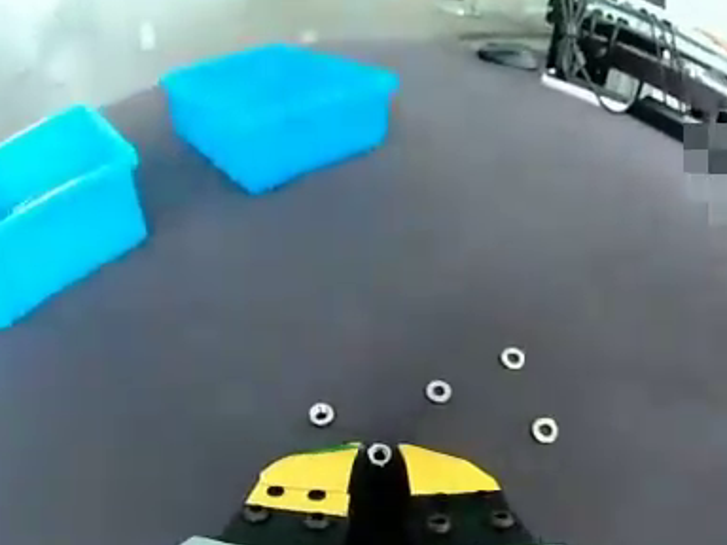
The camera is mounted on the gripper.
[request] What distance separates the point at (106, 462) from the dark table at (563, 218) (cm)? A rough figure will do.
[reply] 26 centimetres
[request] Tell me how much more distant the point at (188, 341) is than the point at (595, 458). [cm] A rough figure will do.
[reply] 4 centimetres
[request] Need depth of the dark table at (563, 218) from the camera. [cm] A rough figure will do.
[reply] 22 centimetres
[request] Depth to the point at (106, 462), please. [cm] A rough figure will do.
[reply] 11 centimetres
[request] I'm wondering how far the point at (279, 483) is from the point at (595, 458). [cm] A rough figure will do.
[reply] 11 centimetres
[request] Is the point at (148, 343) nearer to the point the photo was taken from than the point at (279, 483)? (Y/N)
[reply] N
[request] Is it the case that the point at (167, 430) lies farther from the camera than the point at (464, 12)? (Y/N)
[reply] N
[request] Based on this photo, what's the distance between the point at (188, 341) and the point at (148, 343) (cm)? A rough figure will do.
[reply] 2 centimetres
